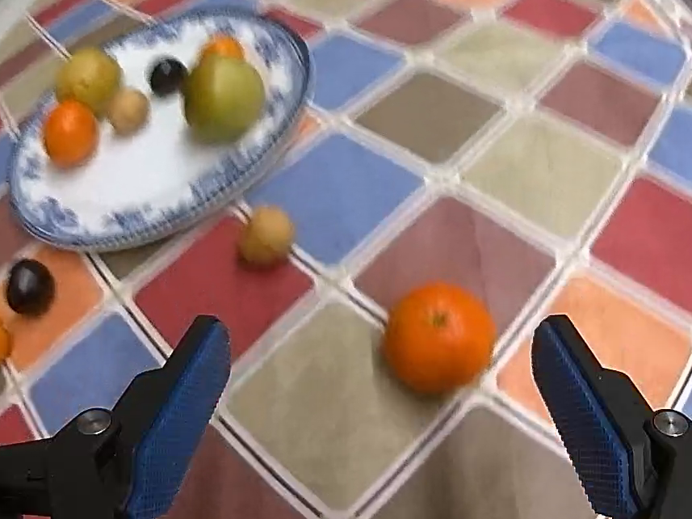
Any idea how wide the tangerine @ 438,337 is?
=> Around 4.0 centimetres
distance camera the tangerine @ 438,337
=> Around 16.3 centimetres
I'm wondering how far the blue-and-white plate @ 147,184 is from the tangerine @ 438,337.
=> Around 18.5 centimetres
